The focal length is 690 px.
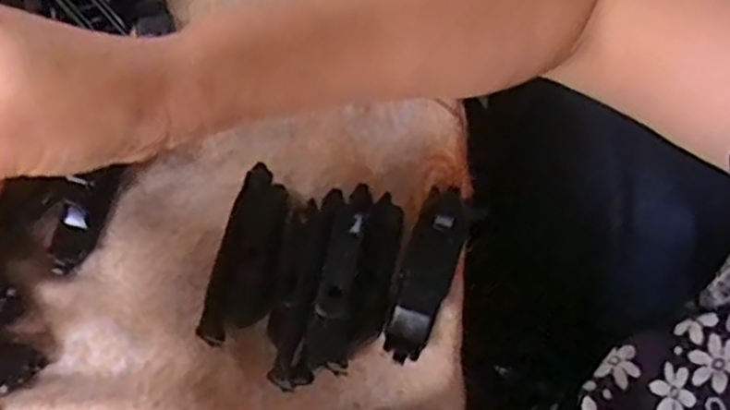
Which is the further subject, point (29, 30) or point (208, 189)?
point (208, 189)

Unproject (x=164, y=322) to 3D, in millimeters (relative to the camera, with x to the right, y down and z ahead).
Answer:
(-90, 53, 309)

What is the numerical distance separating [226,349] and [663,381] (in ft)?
0.647

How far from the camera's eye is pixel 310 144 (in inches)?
13.02

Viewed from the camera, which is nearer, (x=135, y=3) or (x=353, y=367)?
(x=353, y=367)

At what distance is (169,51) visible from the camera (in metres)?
0.241

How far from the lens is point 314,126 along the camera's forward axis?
13.08 inches

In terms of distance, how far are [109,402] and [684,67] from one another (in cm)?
28.0

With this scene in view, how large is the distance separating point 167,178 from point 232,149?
0.111 ft

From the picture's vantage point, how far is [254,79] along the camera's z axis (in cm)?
25.8

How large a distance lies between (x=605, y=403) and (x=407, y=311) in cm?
10.5

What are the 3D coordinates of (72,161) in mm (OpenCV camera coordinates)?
(-99, -15, 233)

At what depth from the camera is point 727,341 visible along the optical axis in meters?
0.293

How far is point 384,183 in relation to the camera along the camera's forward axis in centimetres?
32.4

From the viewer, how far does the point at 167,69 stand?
23.9 cm

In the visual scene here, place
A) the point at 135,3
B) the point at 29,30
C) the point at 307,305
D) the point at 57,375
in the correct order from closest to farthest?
the point at 29,30, the point at 307,305, the point at 57,375, the point at 135,3

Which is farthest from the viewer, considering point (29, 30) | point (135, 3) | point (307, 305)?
point (135, 3)

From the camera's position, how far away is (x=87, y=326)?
307 mm

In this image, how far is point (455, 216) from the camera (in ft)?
0.987

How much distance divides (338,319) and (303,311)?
14 mm

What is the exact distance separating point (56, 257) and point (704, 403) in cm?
28.8

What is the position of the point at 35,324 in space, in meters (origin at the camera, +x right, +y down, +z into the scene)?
(-0.150, 0.054, 0.313)

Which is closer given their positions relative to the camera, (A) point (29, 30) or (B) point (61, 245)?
(A) point (29, 30)
